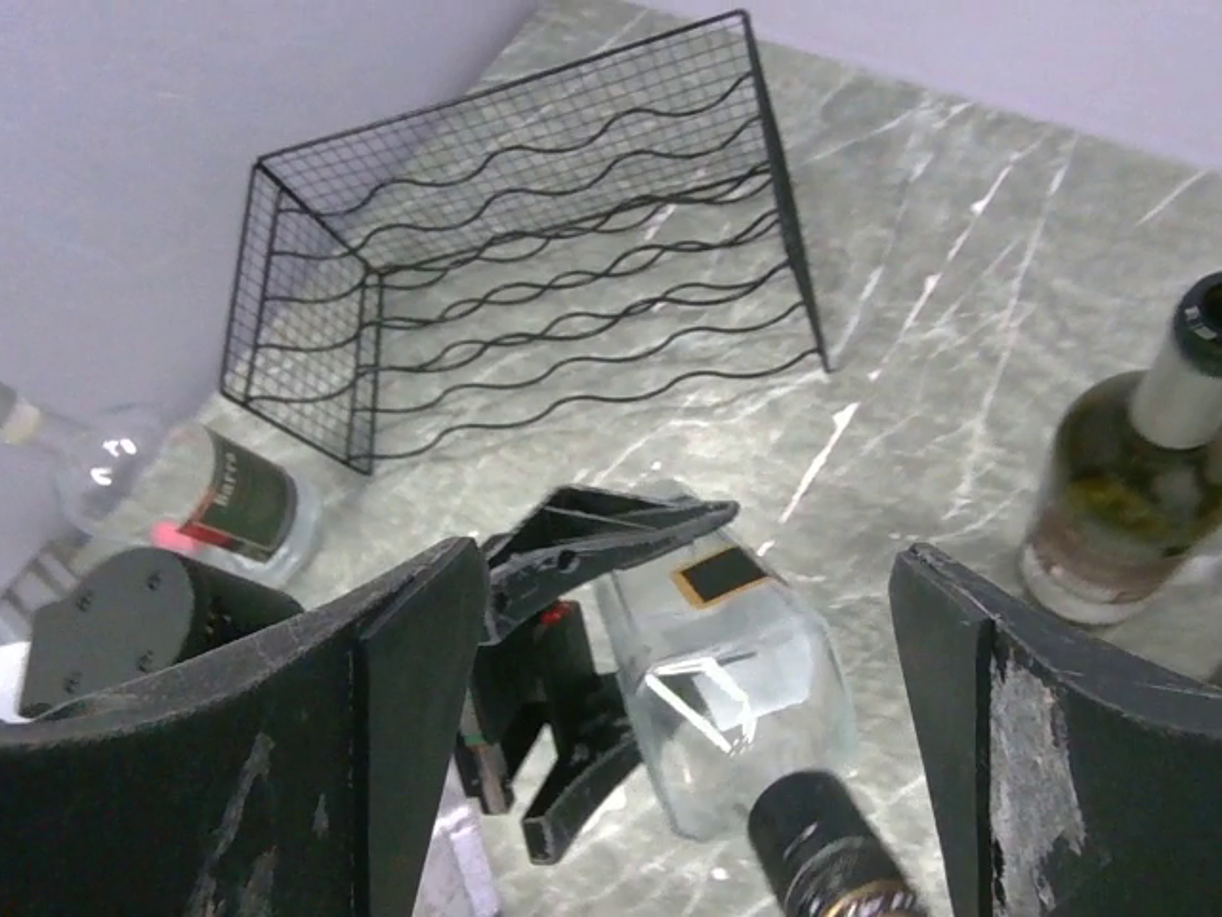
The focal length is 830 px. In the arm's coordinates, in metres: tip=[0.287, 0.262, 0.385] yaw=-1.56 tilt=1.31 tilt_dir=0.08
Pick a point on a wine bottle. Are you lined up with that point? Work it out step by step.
Wine bottle: pixel (831, 870)
Going straight down, the gripper lands at: (865, 752)
Gap right in the picture ≈ 0.014 m (measured in the arm's xy plane; from this camera angle, the point appears left of the landing spot)
Gap up in the picture ≈ -0.052 m
Picture right, in the arm's axes = (cos(yaw), sin(yaw)) = (cos(-1.56), sin(-1.56)) = (0.011, -1.000)
Picture up, in the arm's axes = (-sin(yaw), cos(yaw)) = (1.000, 0.011)
Move = gap right × picture right + gap up × picture up = 0.014 × (0.011, -1.000) + (-0.052) × (1.000, 0.011) = (-0.052, -0.015) m
Target = tip + move = (0.287, 0.262) + (-0.052, -0.015) = (0.235, 0.247) m
Length of the move = √((-0.052)² + (-0.015)²) = 0.054 m
Lined up (within 0.02 m)? 0.054 ≥ 0.02, so no
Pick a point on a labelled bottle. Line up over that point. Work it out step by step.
Labelled bottle: pixel (730, 677)
Going straight down, the gripper lands at: (865, 752)
Gap right in the picture ≈ -0.016 m
Gap up in the picture ≈ -0.003 m
Picture right, in the arm's axes = (cos(yaw), sin(yaw)) = (cos(-1.56), sin(-1.56)) = (0.011, -1.000)
Picture up, in the arm's axes = (-sin(yaw), cos(yaw)) = (1.000, 0.011)
Move = gap right × picture right + gap up × picture up = -0.016 × (0.011, -1.000) + (-0.003) × (1.000, 0.011) = (-0.003, 0.016) m
Target = tip + move = (0.287, 0.262) + (-0.003, 0.016) = (0.284, 0.278) m
Length of the move = √((-0.003)² + 0.016²) = 0.016 m
Lined up to begin with (within 0.02 m)? 0.016 < 0.02, so yes
